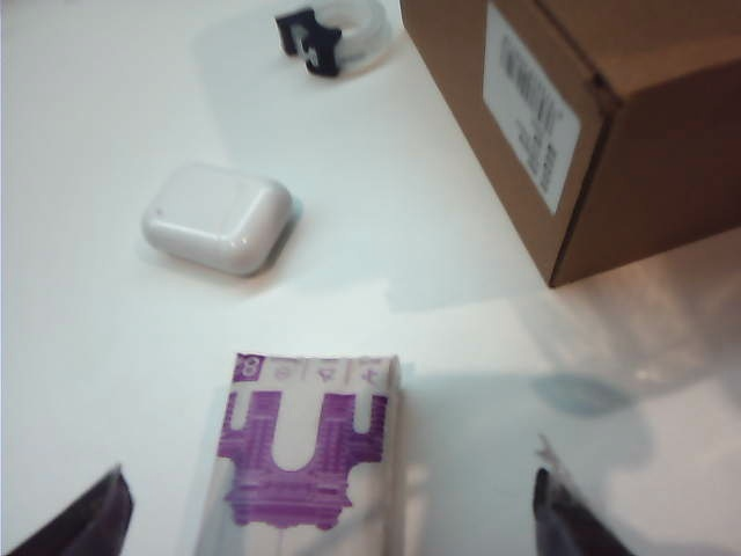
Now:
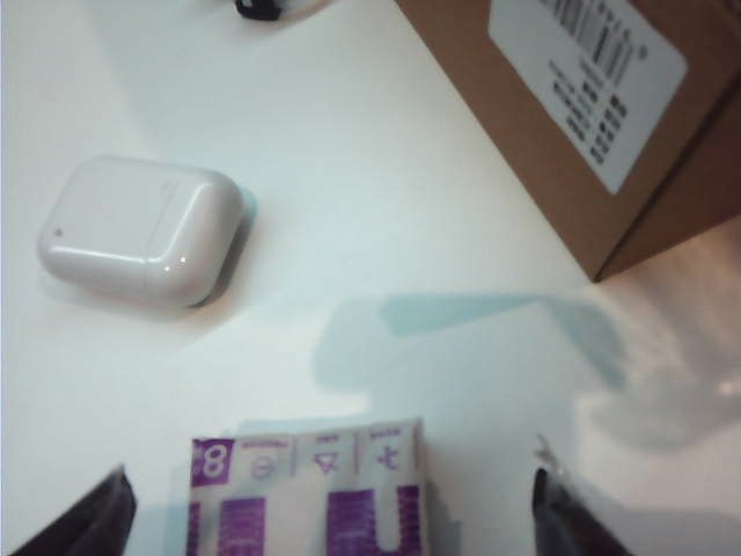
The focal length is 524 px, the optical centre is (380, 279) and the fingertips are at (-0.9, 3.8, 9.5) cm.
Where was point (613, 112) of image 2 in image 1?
[549, 156]
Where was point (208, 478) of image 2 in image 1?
[245, 377]
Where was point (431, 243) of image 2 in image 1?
[430, 248]
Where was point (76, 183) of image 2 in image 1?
[175, 179]
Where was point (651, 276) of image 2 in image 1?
[596, 288]
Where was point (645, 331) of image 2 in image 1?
[584, 328]
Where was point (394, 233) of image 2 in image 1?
[403, 238]
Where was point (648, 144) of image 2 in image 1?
[567, 178]
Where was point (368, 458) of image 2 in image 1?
[355, 375]
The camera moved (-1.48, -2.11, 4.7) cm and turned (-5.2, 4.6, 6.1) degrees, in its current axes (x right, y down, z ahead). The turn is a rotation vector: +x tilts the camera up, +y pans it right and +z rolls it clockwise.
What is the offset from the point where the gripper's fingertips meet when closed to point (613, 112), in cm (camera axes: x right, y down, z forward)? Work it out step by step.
Same point in image 1: (549, 156)
Lens distortion: small
Without the rotation = (549, 156) rotated by (5.2, -4.6, -6.1) degrees = (491, 93)
Parallax in x = 491 - 613 = -122 px
Pixels from centre = 491 - 380 = 111 px
Depth = (focal length × move right - pixels from centre × move ahead) / parallax = (524 × (-1.48) - 111 × 4.7) / (-122) = (-775.52 - 521.7) / (-122) = -1297.22 / (-122) = 10.6 cm
Right of the camera = (x - centre x) × depth / focal length = (613 - 380) × 10.6 / 524 = 4.7 cm
Down from the camera = (y - centre y) × depth / focal length = (112 - 279) × 10.6 / 524 = -3.4 cm
From the fingertips = (right, down, depth) - fingertips = (4.7, -3.4, 10.6) - (-0.9, 3.8, 9.5) = (5.6, -7.2, 1.1) cm
Is that point where the fingertips would close? no
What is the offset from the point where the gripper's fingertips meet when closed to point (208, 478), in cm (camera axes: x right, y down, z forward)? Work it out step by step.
Same point in image 1: (245, 377)
Lens distortion: small
Without the rotation = (245, 377) rotated by (5.2, -4.6, -6.1) degrees = (210, 346)
Parallax in y = 346 - 478 = -132 px
Pixels from centre = 346 - 279 = 67 px
Depth = (focal length × move down - pixels from centre × move ahead) / parallax = (524 × (-2.11) - 67 × 4.7) / (-132) = (-1105.64 - 314.9) / (-132) = -1420.54 / (-132) = 10.8 cm
Right of the camera = (x - centre x) × depth / focal length = (208 - 380) × 10.8 / 524 = -3.5 cm
Down from the camera = (y - centre y) × depth / focal length = (478 - 279) × 10.8 / 524 = 4.1 cm
From the fingertips = (right, down, depth) - fingertips = (-3.5, 4.1, 10.8) - (-0.9, 3.8, 9.5) = (-2.6, 0.3, 1.3) cm
Is that point where the fingertips would close? maybe
